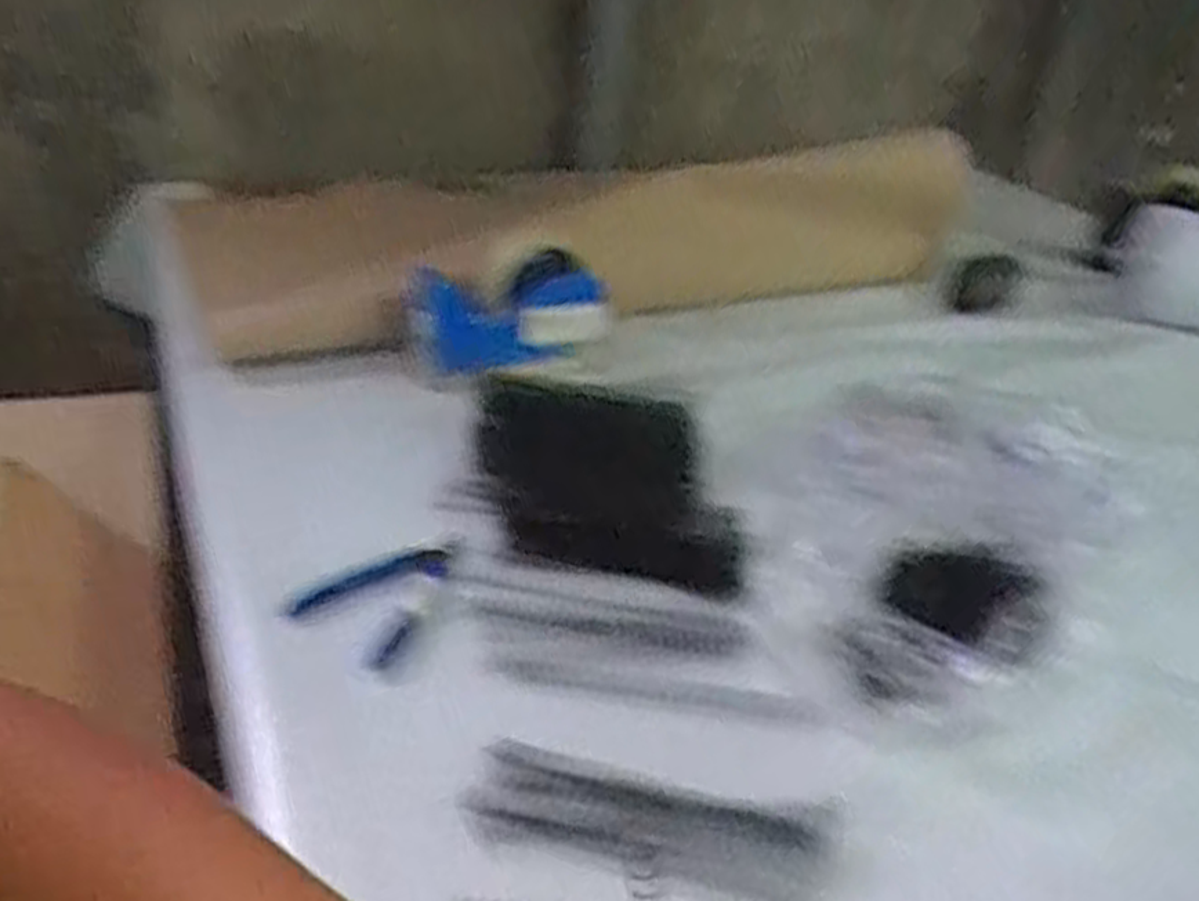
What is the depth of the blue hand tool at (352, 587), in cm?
58.9
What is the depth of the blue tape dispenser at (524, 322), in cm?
83.3
